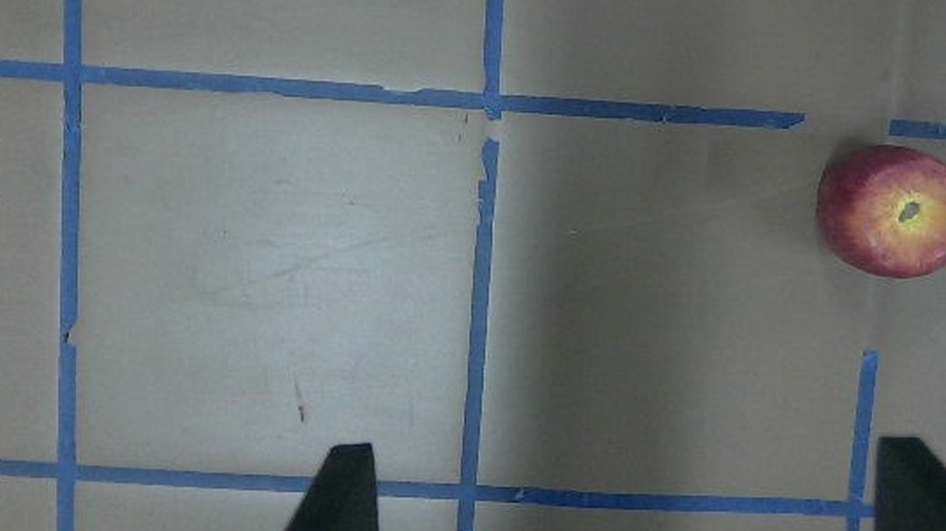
**Question:** Tell the distance of the fingers tips to the apple. [cm] Number only.
**Answer:** 31.6

